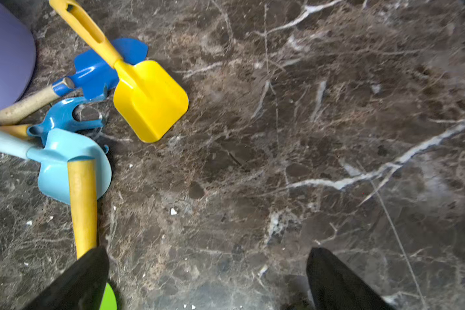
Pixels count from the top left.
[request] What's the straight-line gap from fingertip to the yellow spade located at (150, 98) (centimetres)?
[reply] The yellow spade located at (150, 98) is located 18.9 cm from the end effector's fingertips.
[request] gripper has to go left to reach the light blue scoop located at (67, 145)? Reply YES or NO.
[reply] YES.
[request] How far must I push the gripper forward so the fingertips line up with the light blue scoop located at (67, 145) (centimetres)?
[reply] The along-axis distance from the fingertips to the light blue scoop located at (67, 145) works out to 15.4 cm.
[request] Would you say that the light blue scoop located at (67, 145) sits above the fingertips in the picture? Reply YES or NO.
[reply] YES.
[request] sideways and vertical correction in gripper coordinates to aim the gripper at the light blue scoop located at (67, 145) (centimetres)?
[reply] The alignment correction needed for the light blue scoop located at (67, 145) in the gripper's frame is 15.9 cm to the left and 3.8 cm down.
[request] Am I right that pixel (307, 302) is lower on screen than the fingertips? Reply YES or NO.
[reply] YES.
